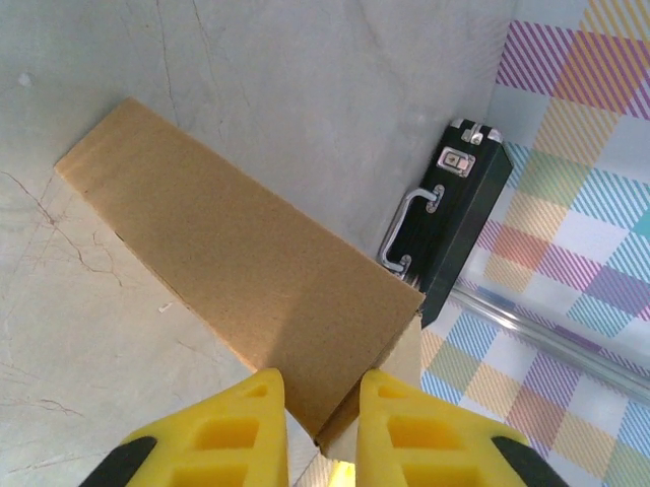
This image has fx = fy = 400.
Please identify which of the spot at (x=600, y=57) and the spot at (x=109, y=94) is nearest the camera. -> spot at (x=109, y=94)
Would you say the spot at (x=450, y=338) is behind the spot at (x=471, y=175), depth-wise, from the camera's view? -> yep
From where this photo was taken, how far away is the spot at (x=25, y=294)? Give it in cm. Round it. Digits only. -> 16
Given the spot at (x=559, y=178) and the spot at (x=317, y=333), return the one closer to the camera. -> spot at (x=317, y=333)
